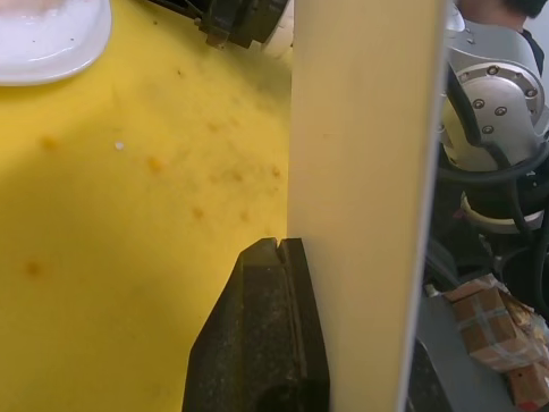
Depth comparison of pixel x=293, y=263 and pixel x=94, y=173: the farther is pixel x=94, y=173.
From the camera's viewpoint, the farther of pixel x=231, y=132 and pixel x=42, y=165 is pixel x=231, y=132.
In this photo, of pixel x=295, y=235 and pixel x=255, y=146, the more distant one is pixel x=255, y=146.
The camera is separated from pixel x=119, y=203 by 14.4 centimetres.
